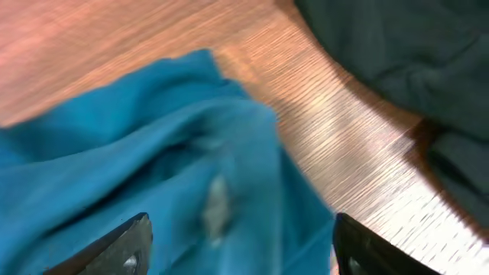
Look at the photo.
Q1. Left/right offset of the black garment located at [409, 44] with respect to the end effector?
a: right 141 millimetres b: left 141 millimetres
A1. a

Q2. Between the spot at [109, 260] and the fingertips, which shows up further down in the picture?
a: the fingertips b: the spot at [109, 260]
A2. b

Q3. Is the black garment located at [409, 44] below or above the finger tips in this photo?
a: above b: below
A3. a

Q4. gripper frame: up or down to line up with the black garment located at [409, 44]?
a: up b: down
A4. a

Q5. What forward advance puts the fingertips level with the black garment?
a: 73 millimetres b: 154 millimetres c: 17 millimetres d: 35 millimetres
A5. b

